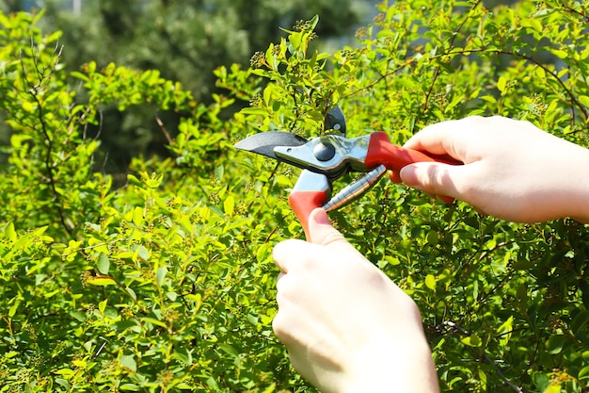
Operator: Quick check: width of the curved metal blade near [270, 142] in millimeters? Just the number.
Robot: 22
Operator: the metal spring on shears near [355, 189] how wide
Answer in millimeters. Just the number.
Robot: 12
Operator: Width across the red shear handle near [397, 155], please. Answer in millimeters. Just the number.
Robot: 20
